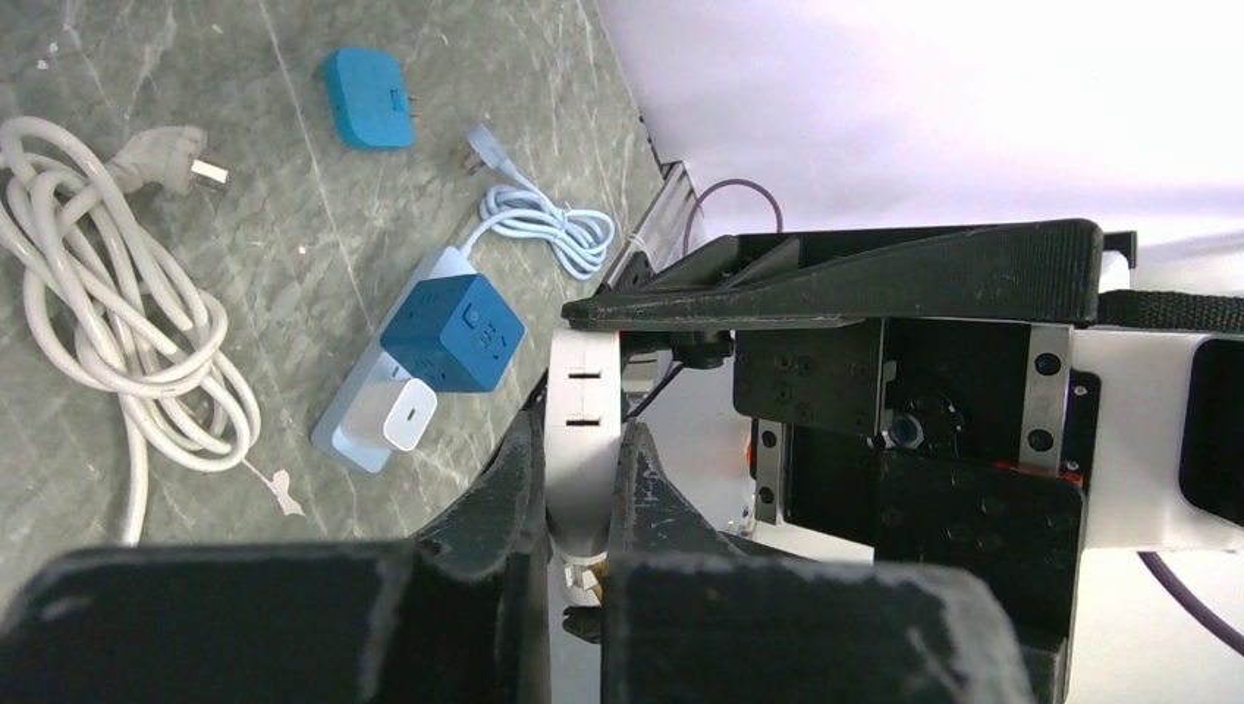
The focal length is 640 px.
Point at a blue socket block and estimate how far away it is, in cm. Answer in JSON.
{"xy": [451, 336], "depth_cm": 39.3}
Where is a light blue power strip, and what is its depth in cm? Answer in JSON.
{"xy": [377, 367], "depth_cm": 41.5}
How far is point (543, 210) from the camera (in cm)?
56.9
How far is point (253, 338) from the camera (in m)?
0.374
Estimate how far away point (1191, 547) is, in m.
0.154
